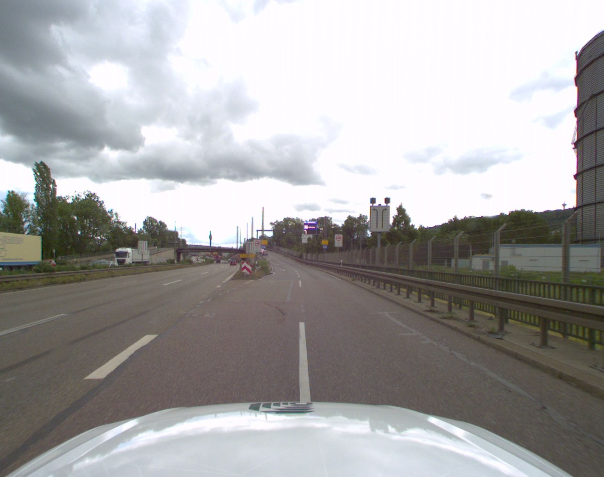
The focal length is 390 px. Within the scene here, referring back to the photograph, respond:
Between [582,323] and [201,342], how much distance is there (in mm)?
5819

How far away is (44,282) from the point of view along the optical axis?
22278 millimetres

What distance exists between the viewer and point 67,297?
16.0m

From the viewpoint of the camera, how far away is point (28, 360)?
221 inches

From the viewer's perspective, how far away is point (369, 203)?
25.9 meters

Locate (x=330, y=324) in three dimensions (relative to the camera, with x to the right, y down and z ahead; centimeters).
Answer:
(63, 195, 895)

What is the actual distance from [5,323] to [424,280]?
1164cm

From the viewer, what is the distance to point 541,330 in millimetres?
7965

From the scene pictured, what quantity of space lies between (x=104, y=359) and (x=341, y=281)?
21741 mm

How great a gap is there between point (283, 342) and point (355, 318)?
3.25 m

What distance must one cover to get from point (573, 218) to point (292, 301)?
330 inches

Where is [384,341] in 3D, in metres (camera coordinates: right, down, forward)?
(1.46, 1.84, 7.08)

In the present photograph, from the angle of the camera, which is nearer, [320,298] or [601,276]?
[601,276]

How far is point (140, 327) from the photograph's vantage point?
27.7 feet

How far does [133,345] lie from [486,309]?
822 centimetres

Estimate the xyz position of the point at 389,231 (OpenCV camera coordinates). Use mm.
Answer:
(5553, -409, 25671)

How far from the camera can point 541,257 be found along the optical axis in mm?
8254

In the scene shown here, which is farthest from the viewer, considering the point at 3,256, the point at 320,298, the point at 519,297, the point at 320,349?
the point at 3,256

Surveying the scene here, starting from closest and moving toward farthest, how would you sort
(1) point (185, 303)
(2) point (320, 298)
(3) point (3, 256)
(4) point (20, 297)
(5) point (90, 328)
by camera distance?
(5) point (90, 328), (1) point (185, 303), (2) point (320, 298), (4) point (20, 297), (3) point (3, 256)

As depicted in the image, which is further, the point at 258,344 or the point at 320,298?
the point at 320,298

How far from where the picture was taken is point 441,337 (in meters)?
7.49

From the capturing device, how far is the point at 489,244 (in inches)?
411

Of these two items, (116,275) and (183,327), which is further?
(116,275)
